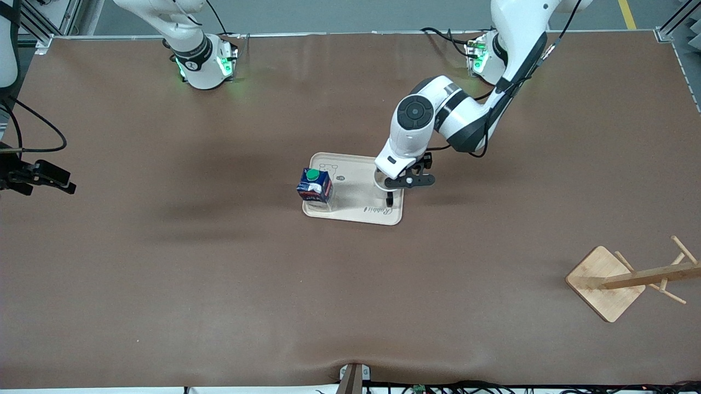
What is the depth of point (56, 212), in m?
1.131
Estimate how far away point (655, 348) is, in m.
0.961
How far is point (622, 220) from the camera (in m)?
1.095
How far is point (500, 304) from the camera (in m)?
1.010
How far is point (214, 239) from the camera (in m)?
1.093
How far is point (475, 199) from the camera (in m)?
1.115
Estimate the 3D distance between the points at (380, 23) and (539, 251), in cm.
191.7
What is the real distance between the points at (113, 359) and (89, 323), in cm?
12.8
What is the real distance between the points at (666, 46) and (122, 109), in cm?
197.9
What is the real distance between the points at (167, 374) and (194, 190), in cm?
53.2
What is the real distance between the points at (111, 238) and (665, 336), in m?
1.601
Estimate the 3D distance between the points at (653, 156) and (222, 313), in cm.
142.4
